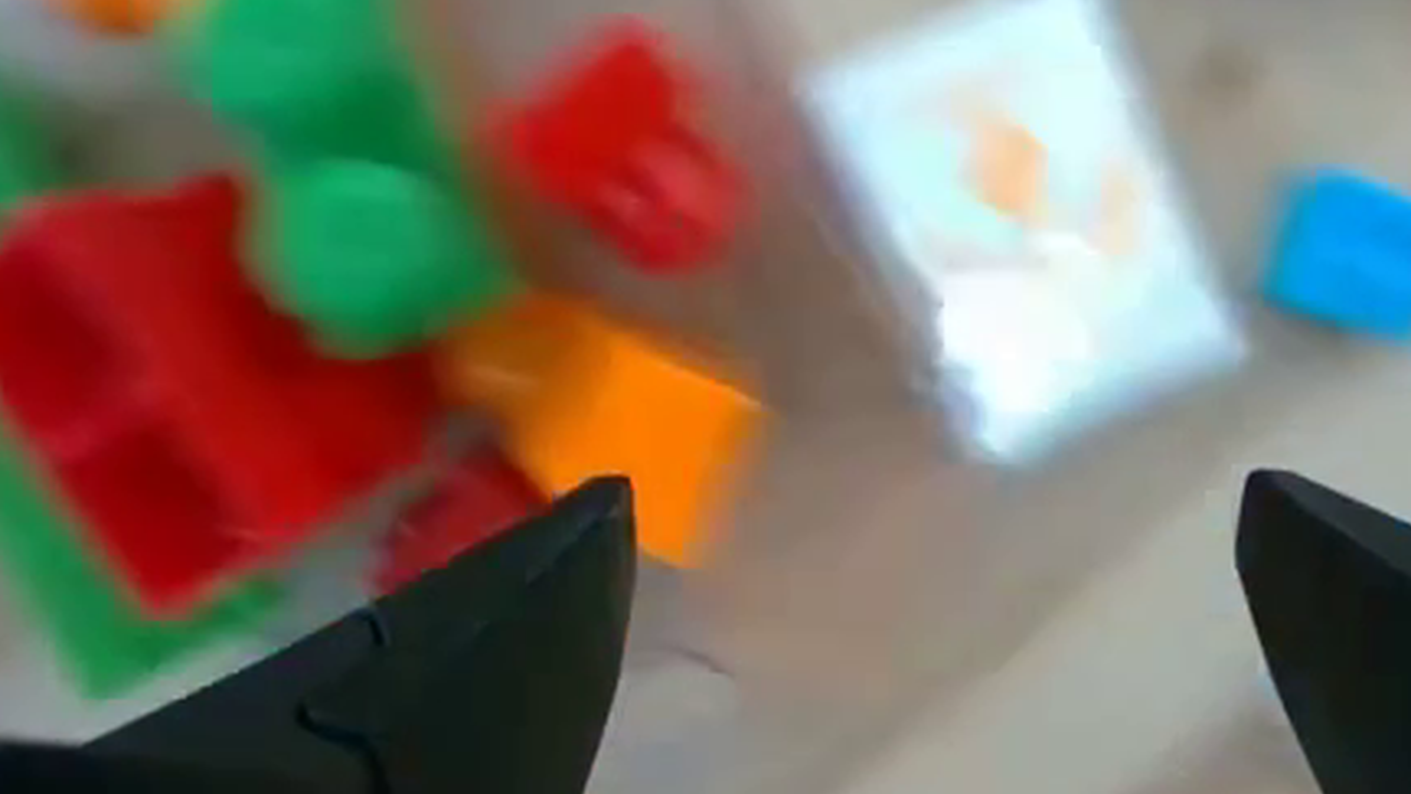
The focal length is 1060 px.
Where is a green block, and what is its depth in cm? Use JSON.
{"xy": [377, 259], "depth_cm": 16.0}
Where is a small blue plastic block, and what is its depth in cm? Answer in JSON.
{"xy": [1366, 243], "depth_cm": 23.8}
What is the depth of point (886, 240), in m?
0.225
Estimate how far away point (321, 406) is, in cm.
17.6
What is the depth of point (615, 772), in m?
0.247
